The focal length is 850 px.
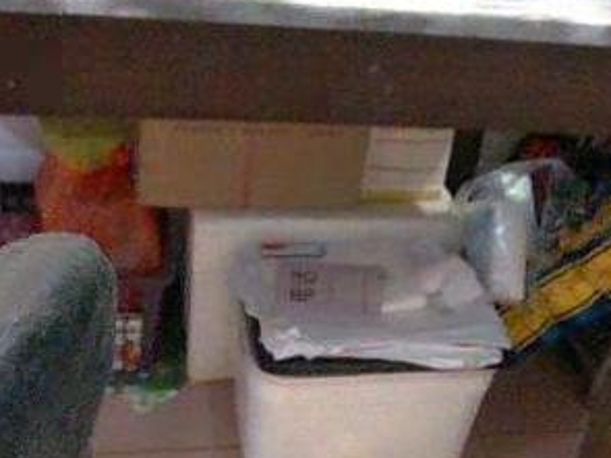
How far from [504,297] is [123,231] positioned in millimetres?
513

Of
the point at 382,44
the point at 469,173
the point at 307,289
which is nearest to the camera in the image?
the point at 382,44

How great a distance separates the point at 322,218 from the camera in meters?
1.121

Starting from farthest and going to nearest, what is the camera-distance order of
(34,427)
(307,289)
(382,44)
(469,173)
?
(469,173)
(307,289)
(382,44)
(34,427)

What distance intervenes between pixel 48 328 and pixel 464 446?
1160 millimetres

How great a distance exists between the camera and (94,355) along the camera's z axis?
94 mm

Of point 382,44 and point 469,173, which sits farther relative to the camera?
point 469,173

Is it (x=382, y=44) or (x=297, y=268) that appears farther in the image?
(x=297, y=268)

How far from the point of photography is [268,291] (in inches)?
39.85

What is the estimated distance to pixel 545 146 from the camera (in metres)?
1.305

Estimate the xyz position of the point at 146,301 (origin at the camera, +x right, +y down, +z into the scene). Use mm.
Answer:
(-218, 99, 1164)

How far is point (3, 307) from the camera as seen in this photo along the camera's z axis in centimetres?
7.9

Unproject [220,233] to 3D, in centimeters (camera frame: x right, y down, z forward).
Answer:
(-10.9, 0.5, 109.9)

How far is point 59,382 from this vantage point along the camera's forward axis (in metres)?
0.082

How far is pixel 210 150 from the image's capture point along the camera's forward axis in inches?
41.97

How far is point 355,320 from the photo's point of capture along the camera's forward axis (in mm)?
987

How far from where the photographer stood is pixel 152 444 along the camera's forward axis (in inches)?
44.07

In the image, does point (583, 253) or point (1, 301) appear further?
point (583, 253)

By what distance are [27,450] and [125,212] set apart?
3.487 feet

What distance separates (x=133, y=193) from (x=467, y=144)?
51.6 cm

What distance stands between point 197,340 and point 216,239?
0.569 feet

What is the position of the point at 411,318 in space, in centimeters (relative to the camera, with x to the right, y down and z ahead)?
(12.6, 10.5, 100.2)

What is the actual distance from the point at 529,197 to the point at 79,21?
0.795m
